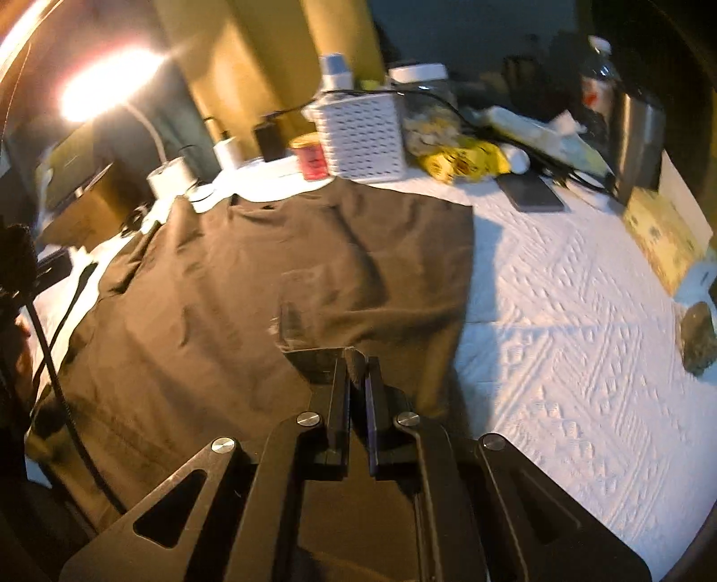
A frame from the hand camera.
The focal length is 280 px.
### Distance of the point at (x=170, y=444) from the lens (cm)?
14.6 centimeters

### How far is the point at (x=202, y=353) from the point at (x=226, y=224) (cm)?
19.5 centimeters

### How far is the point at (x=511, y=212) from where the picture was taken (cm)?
24.6 centimeters

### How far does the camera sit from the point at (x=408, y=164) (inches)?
13.5 inches

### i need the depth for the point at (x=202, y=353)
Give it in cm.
19.8 centimeters

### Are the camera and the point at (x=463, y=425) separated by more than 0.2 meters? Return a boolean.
False

